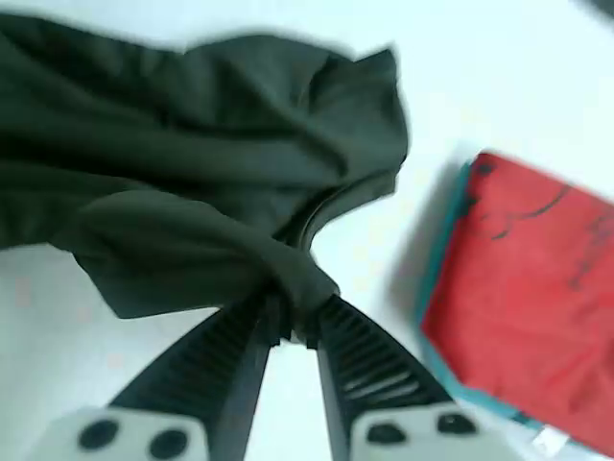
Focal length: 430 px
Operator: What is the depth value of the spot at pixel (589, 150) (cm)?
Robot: ~31.3 centimeters
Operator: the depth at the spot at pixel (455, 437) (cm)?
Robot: ~7.4 centimeters
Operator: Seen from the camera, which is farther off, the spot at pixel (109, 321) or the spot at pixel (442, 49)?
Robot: the spot at pixel (442, 49)
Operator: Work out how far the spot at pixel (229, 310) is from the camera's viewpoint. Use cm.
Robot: ~11.7 centimeters
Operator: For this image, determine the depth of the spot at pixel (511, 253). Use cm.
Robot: ~24.9 centimeters
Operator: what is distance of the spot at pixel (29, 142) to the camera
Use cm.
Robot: ~21.5 centimeters
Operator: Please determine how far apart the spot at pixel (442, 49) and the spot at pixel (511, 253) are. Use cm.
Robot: ~14.7 centimeters
